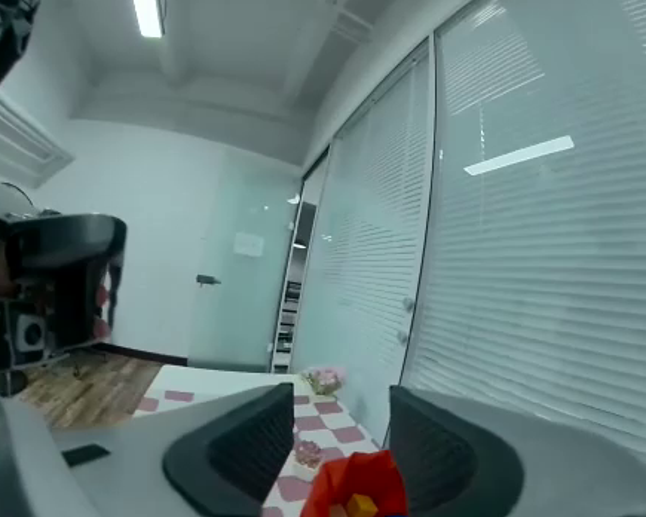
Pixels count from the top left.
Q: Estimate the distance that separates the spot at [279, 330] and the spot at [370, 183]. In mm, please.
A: Estimated: 2067 mm.
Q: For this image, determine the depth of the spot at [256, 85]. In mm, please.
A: Its depth is about 2435 mm.
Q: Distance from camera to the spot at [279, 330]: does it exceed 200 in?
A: No
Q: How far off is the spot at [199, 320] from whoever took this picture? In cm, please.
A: About 212.2 cm.
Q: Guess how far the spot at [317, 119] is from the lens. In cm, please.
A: It's roughly 247.8 cm from the lens.
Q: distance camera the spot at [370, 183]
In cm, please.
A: The spot at [370, 183] sits about 101.4 cm away.
